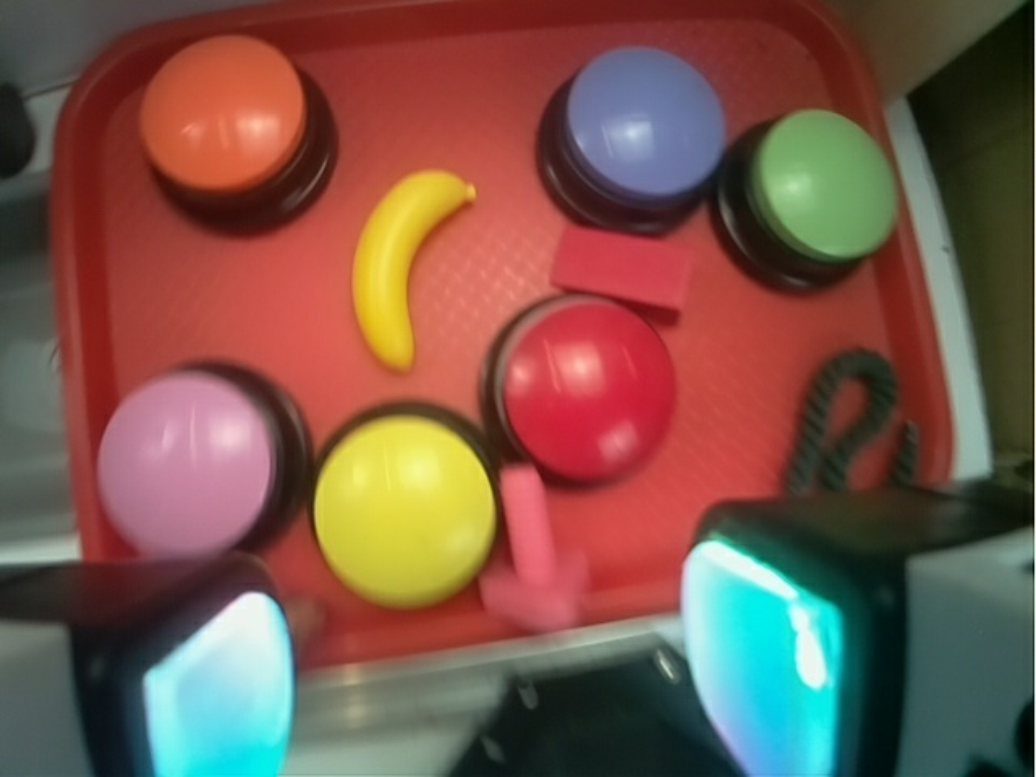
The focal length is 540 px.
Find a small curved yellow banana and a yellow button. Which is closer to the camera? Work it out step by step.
Small curved yellow banana: pixel (426, 195), depth ≈ 23.2 cm
Yellow button: pixel (405, 505), depth ≈ 20.7 cm
Comparison: 20.7 < 23.2
Closer: yellow button
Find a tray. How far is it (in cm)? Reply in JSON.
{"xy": [433, 84], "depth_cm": 25.5}
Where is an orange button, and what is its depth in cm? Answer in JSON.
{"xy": [224, 106], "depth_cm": 21.3}
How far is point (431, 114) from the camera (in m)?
0.254
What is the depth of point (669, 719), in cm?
21.4
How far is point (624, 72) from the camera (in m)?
0.225
